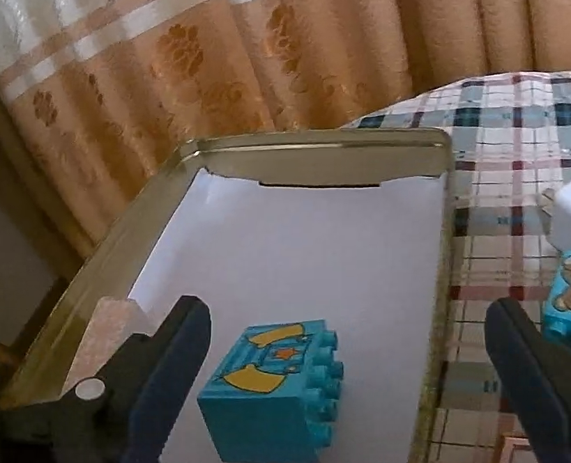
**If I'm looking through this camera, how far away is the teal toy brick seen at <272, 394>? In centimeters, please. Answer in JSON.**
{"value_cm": 13.4}

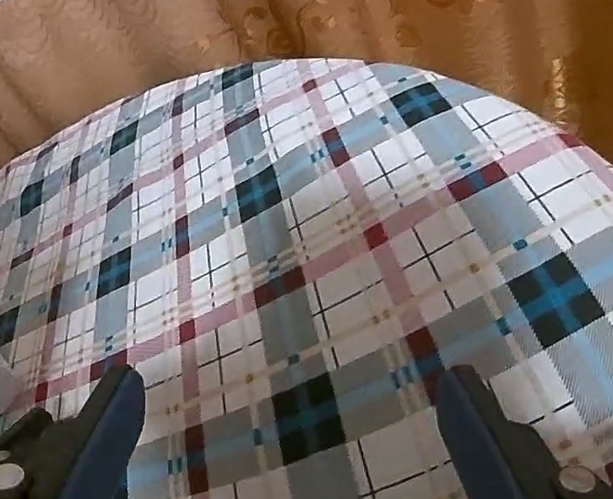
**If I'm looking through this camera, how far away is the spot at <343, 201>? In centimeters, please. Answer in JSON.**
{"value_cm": 19.9}

